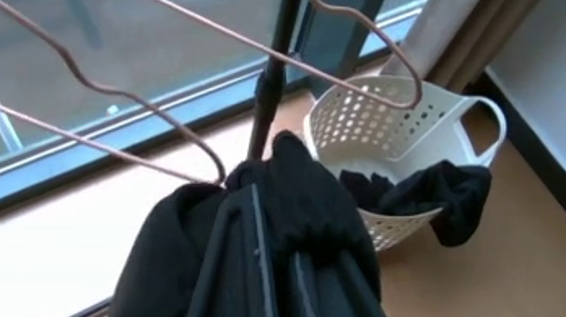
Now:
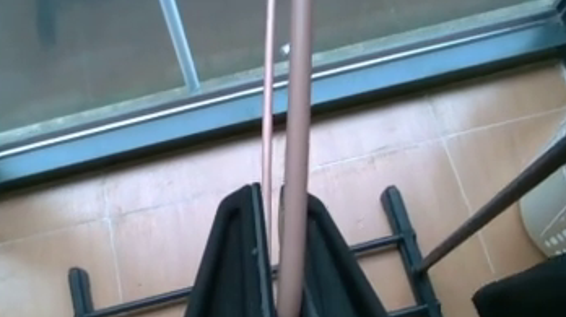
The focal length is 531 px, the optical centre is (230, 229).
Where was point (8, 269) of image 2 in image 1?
out of view
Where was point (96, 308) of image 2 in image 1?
out of view
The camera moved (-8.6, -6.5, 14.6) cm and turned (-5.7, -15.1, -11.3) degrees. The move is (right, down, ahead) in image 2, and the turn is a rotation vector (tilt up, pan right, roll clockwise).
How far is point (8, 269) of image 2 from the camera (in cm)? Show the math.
Match in image 1: out of view, so can't triangulate
Depth by eye ≈ 126.3 cm
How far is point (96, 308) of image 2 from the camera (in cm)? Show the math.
Match in image 1: out of view, so can't triangulate
Depth by eye ≈ 121.5 cm
